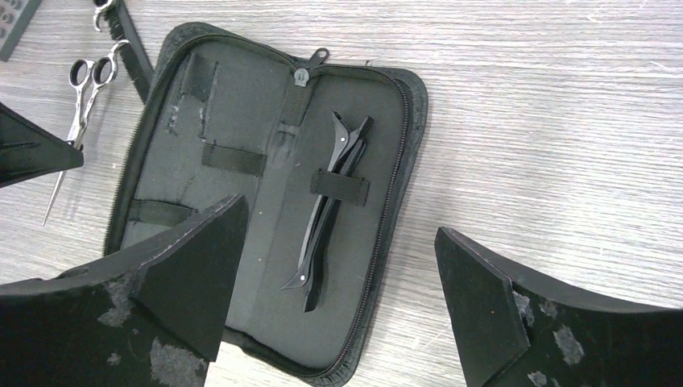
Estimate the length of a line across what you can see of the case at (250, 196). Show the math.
Real size ≈ 17.8 cm
Edges: (125, 162), (392, 236)
Size in the image = √((392 − 125)² + (236 − 162)²) = 277 px
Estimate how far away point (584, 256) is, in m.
0.21
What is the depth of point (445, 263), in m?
0.14
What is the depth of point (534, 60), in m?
0.22
